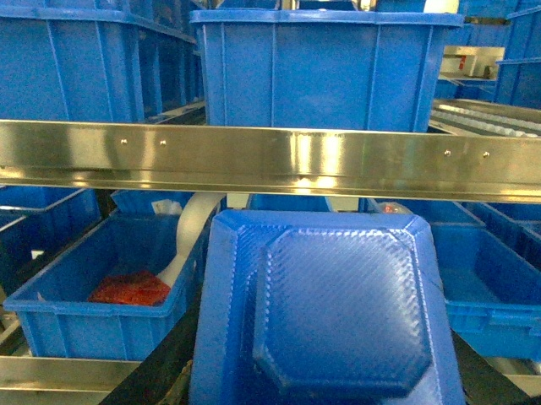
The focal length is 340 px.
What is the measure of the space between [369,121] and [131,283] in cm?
85.5

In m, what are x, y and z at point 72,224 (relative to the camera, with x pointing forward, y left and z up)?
(1.278, 0.772, -0.050)

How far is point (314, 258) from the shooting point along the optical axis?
0.064 metres

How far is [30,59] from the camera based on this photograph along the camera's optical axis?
1.526ft

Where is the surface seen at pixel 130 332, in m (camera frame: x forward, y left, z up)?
(0.723, 0.312, -0.258)

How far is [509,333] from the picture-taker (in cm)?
79.2

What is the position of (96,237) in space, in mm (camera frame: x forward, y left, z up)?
(1020, 542, -78)

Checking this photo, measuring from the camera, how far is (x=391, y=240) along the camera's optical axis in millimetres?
66

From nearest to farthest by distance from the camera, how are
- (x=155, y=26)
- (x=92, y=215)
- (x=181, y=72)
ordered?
(x=155, y=26) < (x=181, y=72) < (x=92, y=215)

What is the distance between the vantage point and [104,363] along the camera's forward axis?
0.754 m

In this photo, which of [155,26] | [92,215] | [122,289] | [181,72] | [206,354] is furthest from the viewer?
[92,215]

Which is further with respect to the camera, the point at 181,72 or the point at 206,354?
the point at 181,72

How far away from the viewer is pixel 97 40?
1.492ft

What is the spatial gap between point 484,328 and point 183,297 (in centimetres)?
71.4

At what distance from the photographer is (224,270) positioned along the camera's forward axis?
0.211 feet

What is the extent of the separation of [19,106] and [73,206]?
88.8 cm

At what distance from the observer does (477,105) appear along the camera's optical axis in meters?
1.218

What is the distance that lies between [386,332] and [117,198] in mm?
1220

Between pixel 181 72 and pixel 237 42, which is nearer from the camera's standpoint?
pixel 237 42

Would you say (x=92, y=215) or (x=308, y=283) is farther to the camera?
(x=92, y=215)

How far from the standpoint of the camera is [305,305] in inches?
2.44

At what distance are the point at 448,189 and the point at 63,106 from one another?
0.578 meters
